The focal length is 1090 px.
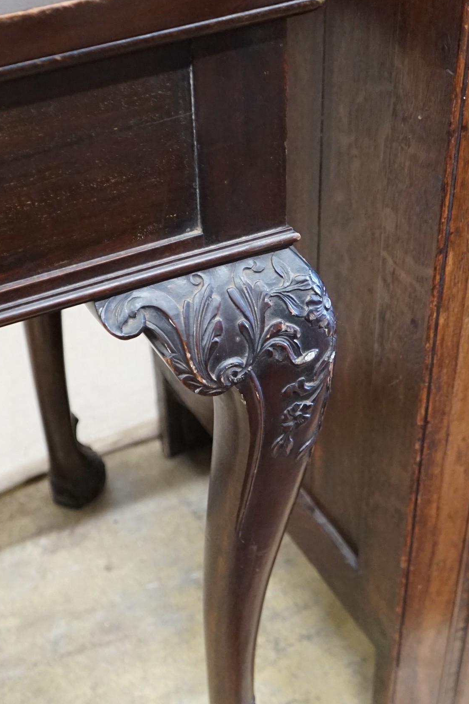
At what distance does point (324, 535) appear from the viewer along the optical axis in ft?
3.68

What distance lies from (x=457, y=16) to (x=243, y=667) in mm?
541

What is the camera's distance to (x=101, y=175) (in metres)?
0.63

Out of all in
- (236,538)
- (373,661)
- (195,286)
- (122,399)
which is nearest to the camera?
(195,286)

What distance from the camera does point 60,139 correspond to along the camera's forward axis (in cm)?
61

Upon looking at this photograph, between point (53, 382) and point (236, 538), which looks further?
point (53, 382)

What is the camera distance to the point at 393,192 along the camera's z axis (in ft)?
2.72

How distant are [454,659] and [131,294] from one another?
1.90ft

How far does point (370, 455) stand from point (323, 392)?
0.75 ft

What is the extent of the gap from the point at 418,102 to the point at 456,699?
0.63m

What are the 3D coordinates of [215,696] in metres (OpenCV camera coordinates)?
(-0.02, 0.31, 0.95)

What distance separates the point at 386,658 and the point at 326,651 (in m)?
0.19

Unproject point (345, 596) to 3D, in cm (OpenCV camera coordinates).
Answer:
(11, 25, 111)

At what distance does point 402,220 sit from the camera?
0.83 metres

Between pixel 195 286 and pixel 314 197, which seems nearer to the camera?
pixel 195 286

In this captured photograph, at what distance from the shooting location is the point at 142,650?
4.00 ft

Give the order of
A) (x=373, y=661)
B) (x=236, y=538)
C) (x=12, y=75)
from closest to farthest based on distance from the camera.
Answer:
(x=12, y=75)
(x=236, y=538)
(x=373, y=661)

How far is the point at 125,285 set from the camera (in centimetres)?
67

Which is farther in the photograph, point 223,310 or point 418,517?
point 418,517

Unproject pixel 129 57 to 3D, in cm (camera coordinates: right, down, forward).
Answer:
(-6, -16, 60)

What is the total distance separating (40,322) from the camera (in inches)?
48.1

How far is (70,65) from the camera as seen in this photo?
0.58 m

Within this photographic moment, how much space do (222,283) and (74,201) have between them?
115 mm
